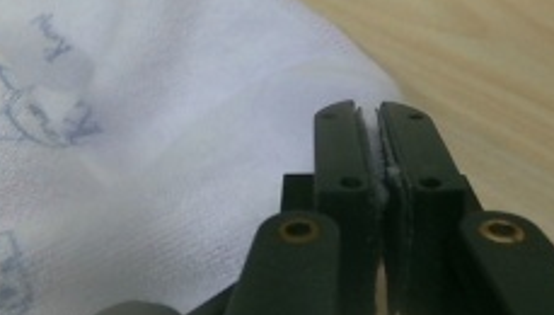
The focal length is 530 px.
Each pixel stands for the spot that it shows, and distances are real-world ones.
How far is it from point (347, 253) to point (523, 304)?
0.028 meters

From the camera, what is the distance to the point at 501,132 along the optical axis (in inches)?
5.81

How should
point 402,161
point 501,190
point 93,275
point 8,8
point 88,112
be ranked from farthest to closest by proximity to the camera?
point 8,8 → point 88,112 → point 501,190 → point 93,275 → point 402,161

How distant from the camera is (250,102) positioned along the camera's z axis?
15.2 cm

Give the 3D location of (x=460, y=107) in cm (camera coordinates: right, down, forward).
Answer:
(5.6, -1.5, 15.4)

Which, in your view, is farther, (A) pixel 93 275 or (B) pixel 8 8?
(B) pixel 8 8

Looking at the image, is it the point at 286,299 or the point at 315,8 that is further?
the point at 315,8

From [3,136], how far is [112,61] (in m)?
0.054

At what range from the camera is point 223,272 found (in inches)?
4.43

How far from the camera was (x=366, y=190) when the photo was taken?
7.7cm

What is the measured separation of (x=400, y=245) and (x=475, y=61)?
0.332ft

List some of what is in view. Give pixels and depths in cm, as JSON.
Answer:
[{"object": "towel", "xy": [54, 66], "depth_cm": 19.2}]

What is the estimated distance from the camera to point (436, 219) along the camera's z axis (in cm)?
7.6

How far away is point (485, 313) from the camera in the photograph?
0.202 ft

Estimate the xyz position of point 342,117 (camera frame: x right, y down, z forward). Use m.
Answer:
(0.013, -0.008, 0.102)

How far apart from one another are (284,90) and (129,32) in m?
0.074

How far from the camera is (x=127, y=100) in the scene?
175mm

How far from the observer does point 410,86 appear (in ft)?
0.530
